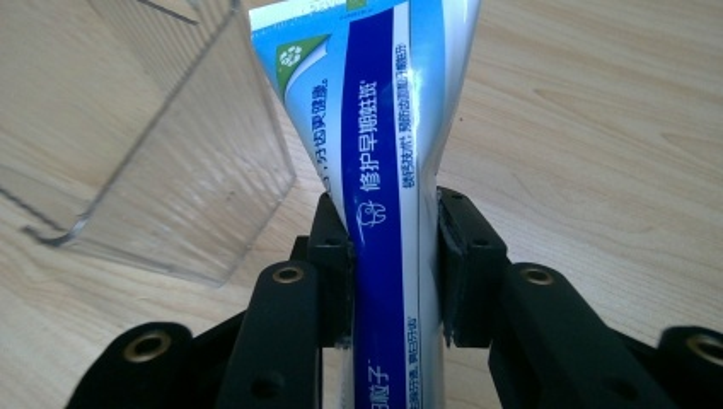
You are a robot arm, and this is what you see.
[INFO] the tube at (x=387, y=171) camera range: 0.080 meters.
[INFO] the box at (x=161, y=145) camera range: 0.109 meters.
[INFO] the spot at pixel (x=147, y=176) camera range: 0.109 meters.
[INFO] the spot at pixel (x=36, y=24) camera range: 0.279 meters.
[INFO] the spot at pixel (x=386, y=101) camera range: 0.081 meters.
